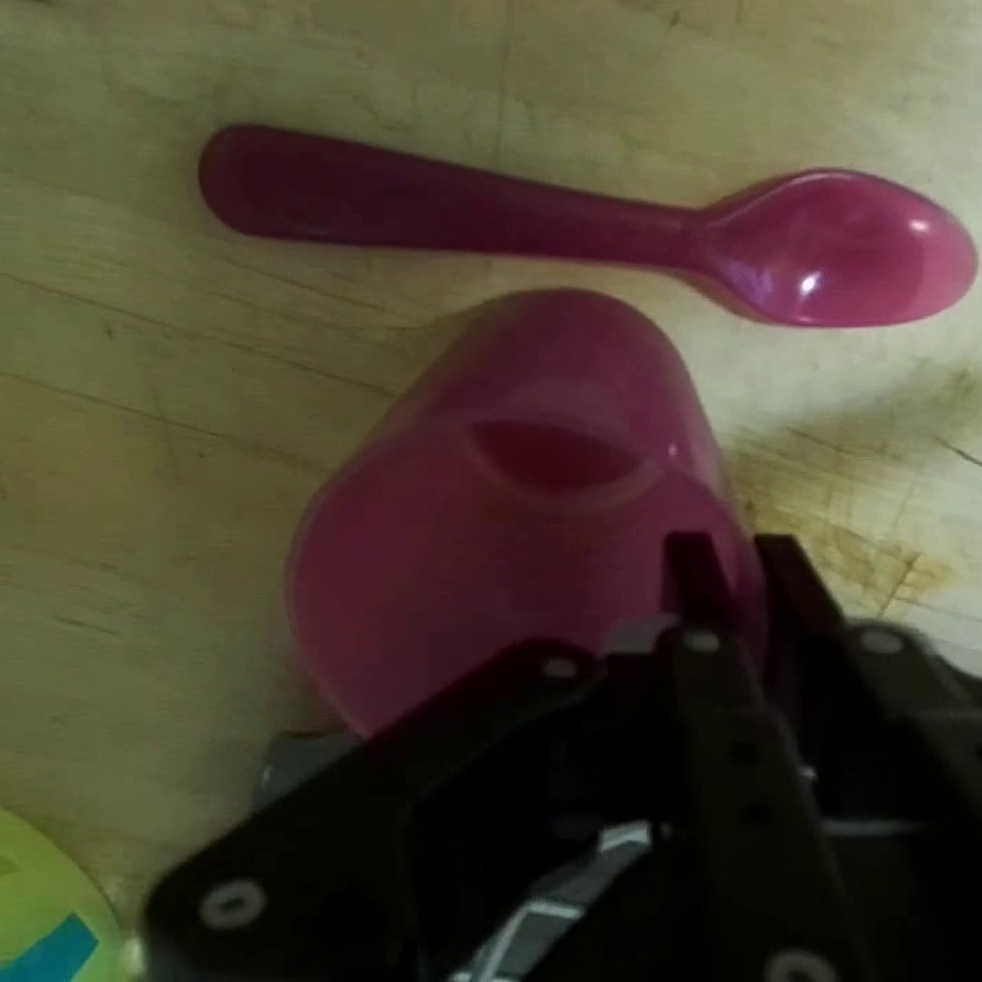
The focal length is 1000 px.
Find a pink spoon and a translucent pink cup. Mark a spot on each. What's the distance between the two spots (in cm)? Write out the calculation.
Pink spoon: at (483, 206), depth ≈ 20.6 cm
Translucent pink cup: at (512, 546), depth ≈ 22.6 cm
Gap in the image plane ≈ 7.1 cm
Depth gap = 22.6 - 20.6 = 2.0 cm
Distance = √(gap in the image plane² + depth gap²) = √(7.1² + 2.0²) = 7.4 cm
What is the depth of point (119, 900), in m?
0.314
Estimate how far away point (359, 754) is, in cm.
10.4
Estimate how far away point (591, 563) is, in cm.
22.2
